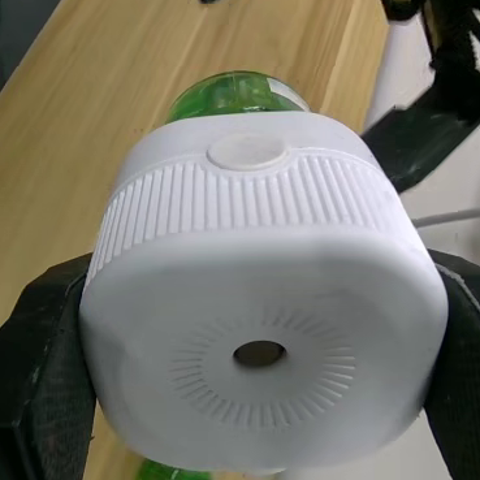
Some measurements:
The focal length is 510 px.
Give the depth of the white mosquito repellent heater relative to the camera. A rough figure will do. I'd estimate 72 mm.
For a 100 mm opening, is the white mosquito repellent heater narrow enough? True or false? True.
